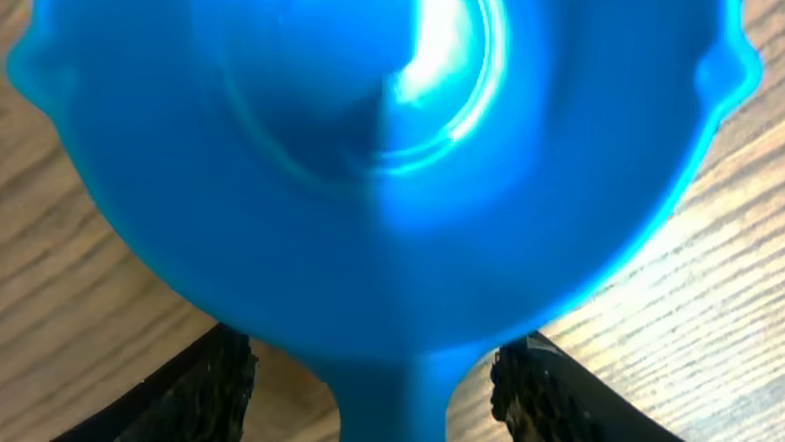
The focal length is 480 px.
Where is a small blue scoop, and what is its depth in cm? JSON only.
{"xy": [382, 115], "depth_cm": 10.7}
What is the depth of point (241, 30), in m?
0.10
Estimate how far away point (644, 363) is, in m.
0.14
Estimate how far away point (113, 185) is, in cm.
7.0
